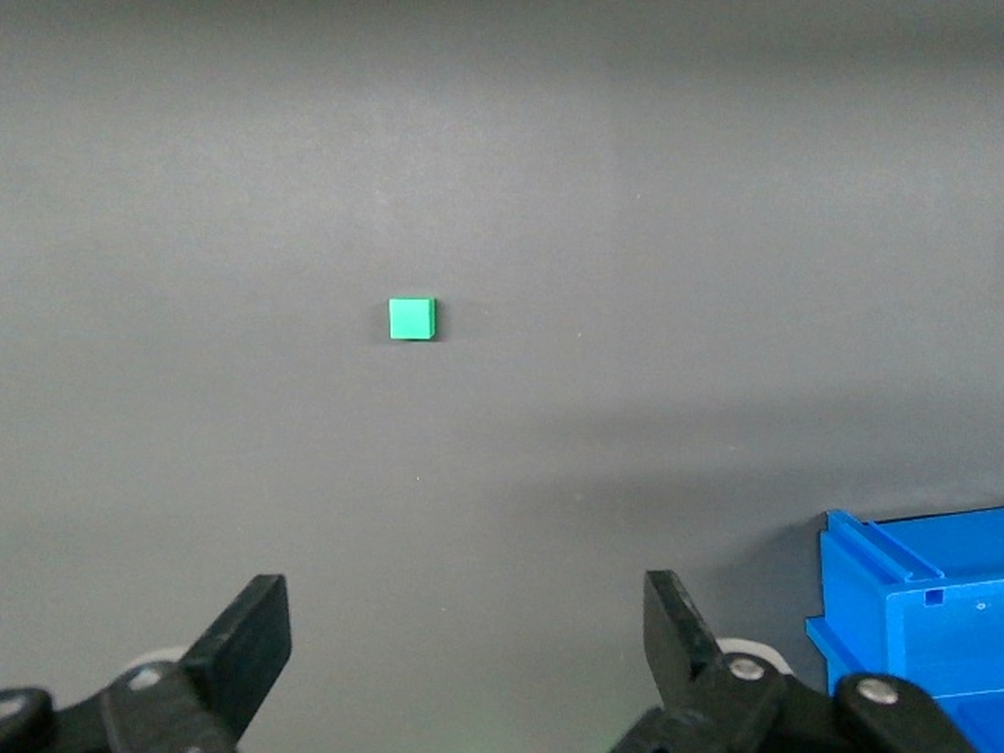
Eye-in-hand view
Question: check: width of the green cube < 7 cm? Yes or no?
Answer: Yes.

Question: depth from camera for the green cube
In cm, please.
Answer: 56.0

